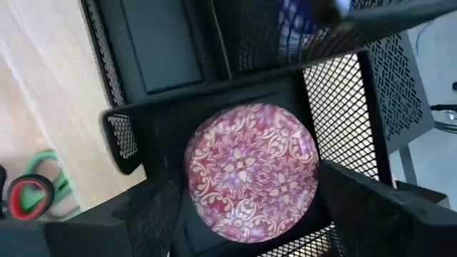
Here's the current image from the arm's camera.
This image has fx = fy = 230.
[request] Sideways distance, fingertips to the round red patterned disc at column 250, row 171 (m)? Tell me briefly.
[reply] Just about 0.002 m left.
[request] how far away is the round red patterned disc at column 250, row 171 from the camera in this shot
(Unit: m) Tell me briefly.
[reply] The camera is 0.097 m from the round red patterned disc at column 250, row 171.
